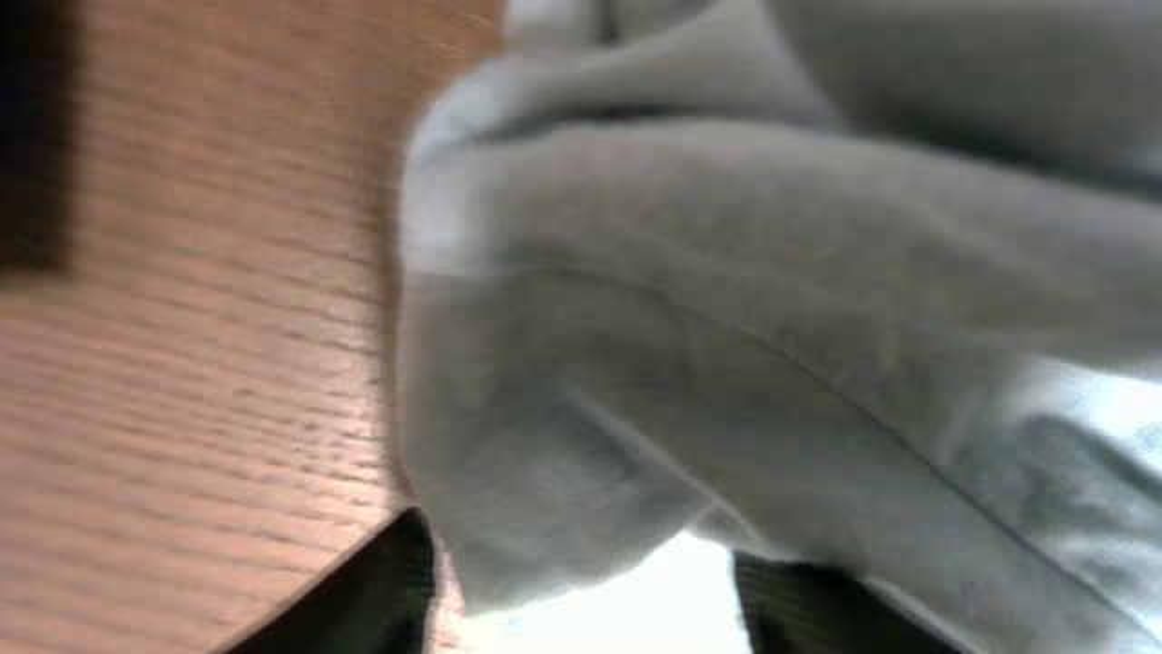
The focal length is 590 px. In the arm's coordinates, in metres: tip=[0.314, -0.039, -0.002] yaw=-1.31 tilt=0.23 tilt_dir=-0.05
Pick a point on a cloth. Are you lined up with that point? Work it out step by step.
Cloth: pixel (781, 229)
Going straight down, the gripper lands at: (578, 536)
Offset right in the picture ≈ 0.025 m
Offset up in the picture ≈ 0.050 m
Picture right, in the arm's axes = (cos(yaw), sin(yaw)) = (cos(-1.31), sin(-1.31)) = (0.258, -0.966)
Picture up, in the arm's axes = (-sin(yaw), cos(yaw)) = (0.966, 0.258)
Move = offset right × picture right + offset up × picture up = 0.025 × (0.258, -0.966) + 0.050 × (0.966, 0.258) = (0.055, -0.011) m
Target = tip + move = (0.314, -0.039) + (0.055, -0.011) = (0.369, -0.050) m
Distance to move = √(0.055² + (-0.011)²) = 0.056 m
Lined up (within 0.02 m)? 0.056 ≥ 0.02, so no
